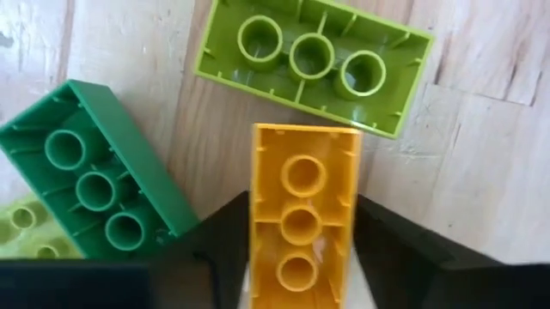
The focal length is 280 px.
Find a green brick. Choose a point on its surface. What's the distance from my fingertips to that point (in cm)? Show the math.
Where the fingertips would meet: at (302, 203), depth: about 10.9 cm
Green brick: at (308, 52), depth: about 9.8 cm
Ahead = object depth - fingertip depth = 9.8 - 10.9 = -1.1 cm
Right of the fingertips: about 0.1 cm
Down from the fingertips: about -5.5 cm
Straight-line distance = sqrt(ahead^2 + right^2 + down^2) = sqrt((-1.1)^2 + 0.1^2 + (-5.5)^2) = 5.6 cm
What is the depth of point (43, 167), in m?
0.091
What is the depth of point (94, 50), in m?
0.104
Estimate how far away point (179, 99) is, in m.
0.106
